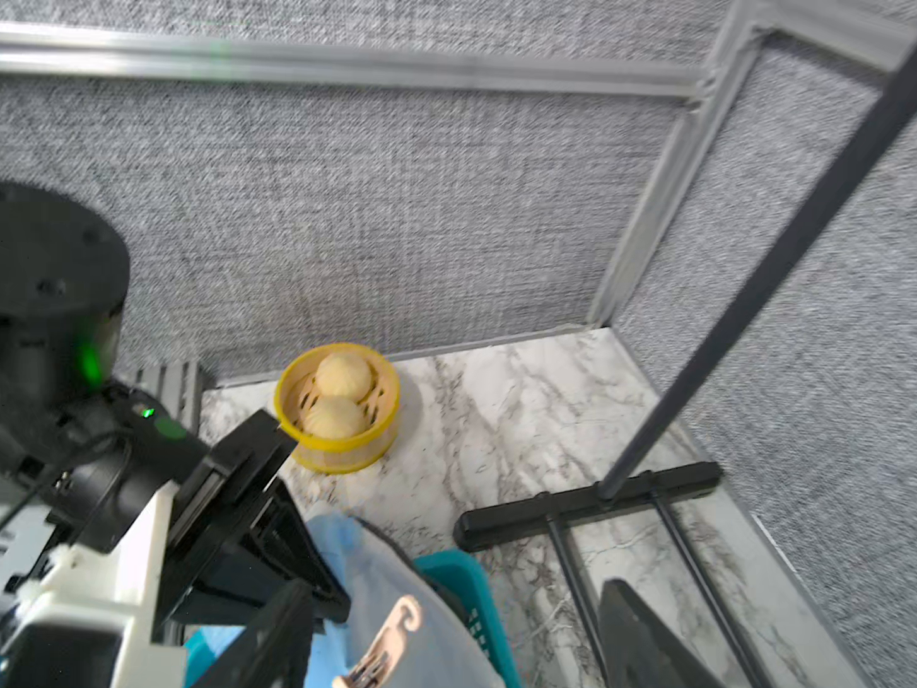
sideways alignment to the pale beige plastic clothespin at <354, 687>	Left 4.6 cm.
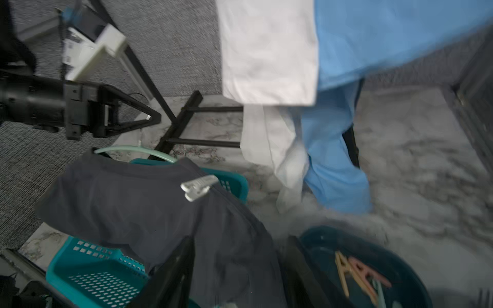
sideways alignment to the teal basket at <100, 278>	Left 28.9 cm.
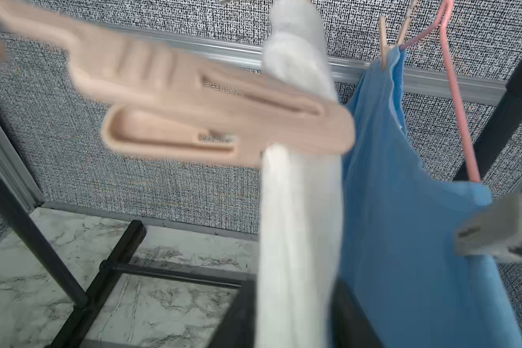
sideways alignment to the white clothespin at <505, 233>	Right 7.3 cm.
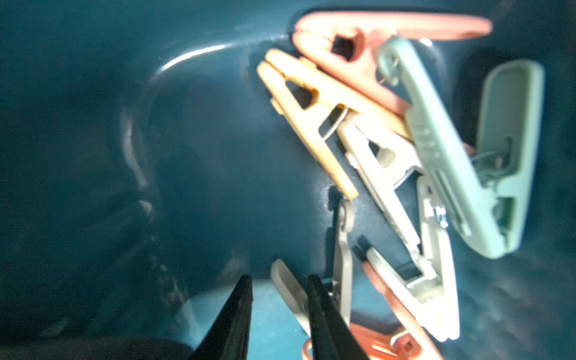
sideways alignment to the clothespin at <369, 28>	Right 2.7 cm.
